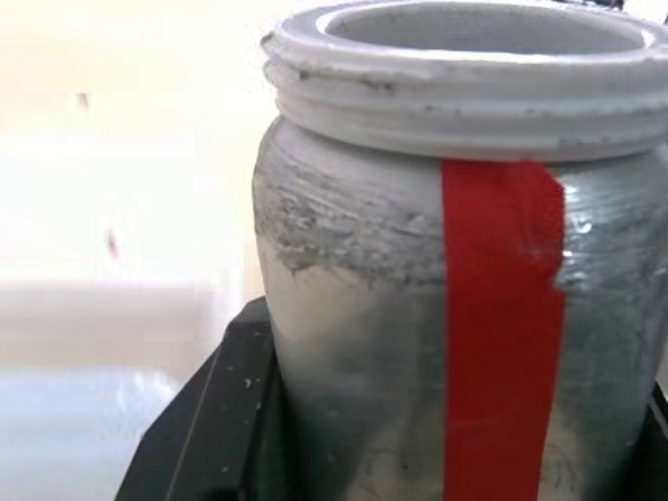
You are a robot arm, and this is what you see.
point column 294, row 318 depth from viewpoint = 6 cm.
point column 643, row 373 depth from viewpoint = 6 cm.
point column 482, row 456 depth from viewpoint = 6 cm.
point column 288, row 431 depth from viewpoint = 7 cm.
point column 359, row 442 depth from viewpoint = 6 cm.
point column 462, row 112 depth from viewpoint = 5 cm.
